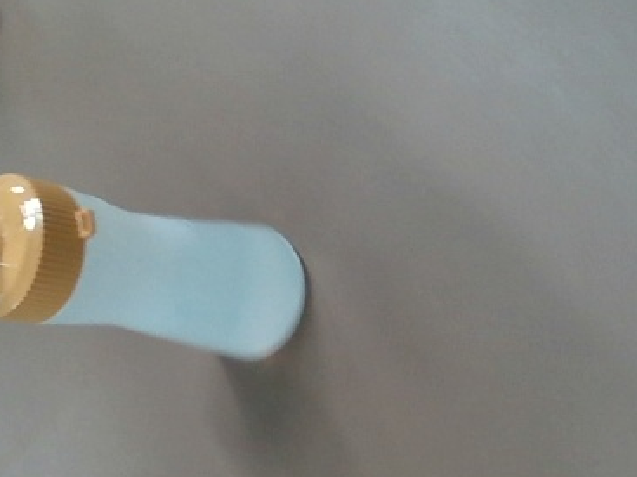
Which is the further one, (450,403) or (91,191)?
(91,191)

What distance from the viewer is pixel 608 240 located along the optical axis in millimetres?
278

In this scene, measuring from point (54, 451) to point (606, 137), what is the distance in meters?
0.367

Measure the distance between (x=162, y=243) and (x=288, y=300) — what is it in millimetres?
84

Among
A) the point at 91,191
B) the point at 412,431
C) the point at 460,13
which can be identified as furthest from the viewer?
the point at 91,191

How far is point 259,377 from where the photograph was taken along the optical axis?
1.144ft

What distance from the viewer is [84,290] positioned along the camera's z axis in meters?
0.232

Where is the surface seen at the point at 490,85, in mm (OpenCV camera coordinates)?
(75, -67, 315)

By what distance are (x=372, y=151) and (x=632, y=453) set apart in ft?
0.568

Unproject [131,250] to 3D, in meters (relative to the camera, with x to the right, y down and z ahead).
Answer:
(-0.071, 0.005, 0.250)

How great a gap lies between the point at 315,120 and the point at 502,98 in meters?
0.096

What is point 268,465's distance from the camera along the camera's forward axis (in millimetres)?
336

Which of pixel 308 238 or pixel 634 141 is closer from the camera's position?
pixel 634 141

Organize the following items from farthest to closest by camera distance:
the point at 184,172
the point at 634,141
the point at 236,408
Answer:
the point at 184,172 > the point at 236,408 > the point at 634,141

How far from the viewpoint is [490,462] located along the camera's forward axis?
0.927ft

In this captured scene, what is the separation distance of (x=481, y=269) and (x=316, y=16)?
0.167m

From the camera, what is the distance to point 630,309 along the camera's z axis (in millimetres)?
268

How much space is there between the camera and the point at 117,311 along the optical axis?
251 millimetres

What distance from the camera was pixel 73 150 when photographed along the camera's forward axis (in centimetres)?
46.2

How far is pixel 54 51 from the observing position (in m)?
0.494

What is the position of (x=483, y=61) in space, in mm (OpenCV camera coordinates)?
(73, -79, 319)

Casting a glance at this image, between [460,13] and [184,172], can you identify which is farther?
[184,172]

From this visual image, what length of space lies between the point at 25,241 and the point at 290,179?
17.0cm
